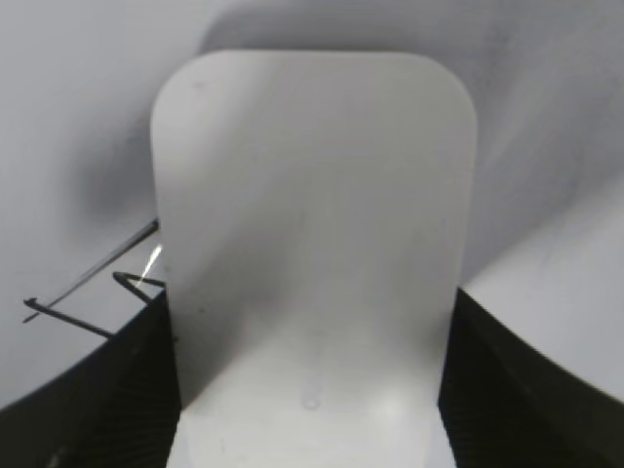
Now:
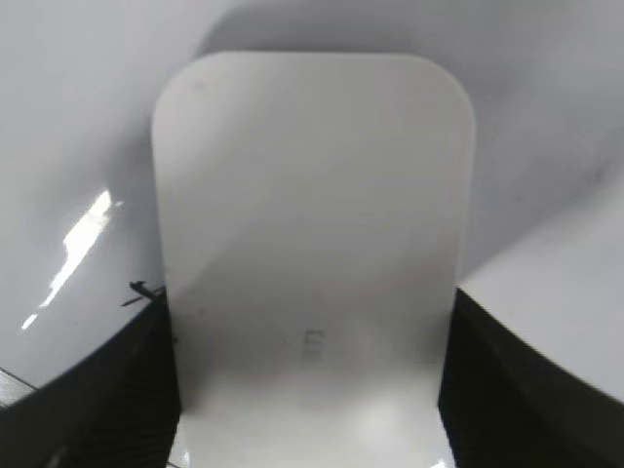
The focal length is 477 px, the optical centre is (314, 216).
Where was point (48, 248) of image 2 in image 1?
out of view
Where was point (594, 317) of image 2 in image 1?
[511, 301]
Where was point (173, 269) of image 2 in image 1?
moved
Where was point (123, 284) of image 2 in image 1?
[18, 301]
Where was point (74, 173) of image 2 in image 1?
out of view
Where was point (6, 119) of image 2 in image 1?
out of view
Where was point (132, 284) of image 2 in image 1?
[25, 300]
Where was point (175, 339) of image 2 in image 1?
on the gripper
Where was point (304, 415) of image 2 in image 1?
hidden
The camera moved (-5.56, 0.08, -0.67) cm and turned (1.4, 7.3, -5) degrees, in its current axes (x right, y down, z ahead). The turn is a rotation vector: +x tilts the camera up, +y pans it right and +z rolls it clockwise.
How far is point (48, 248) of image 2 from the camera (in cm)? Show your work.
Match in image 1: out of view, so can't triangulate
Depth ≈ 13.6 cm
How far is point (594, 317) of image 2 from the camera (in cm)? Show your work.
Match in image 1: (511, 301)
Lens distortion: small
Without the rotation = (511, 301) rotated by (-1.4, -7.3, 5) degrees = (436, 323)
Parallax in x = 436 - 594 = -158 px
Pixels from centre = 436 - 314 = 122 px
Depth = (focal length · move right - pixels from centre · move ahead) / parallax = (477 · (-5.56) - 122 · (-0.67)) / (-158) = (-2652.12 - (-81.74)) / (-158) = -2570.38 / (-158) = 16.3 cm
